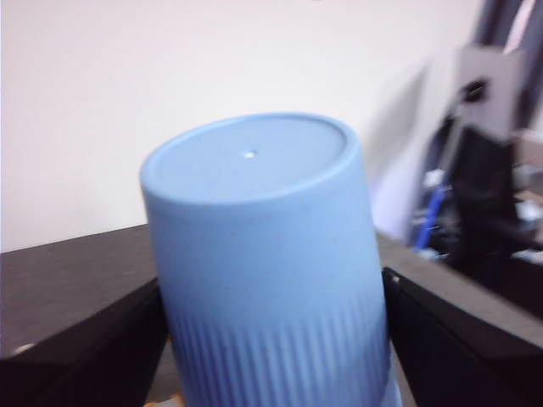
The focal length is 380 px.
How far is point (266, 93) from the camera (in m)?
0.807
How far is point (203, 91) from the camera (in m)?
0.715
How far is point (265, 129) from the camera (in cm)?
10.6
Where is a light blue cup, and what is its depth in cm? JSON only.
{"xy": [267, 271], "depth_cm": 8.4}
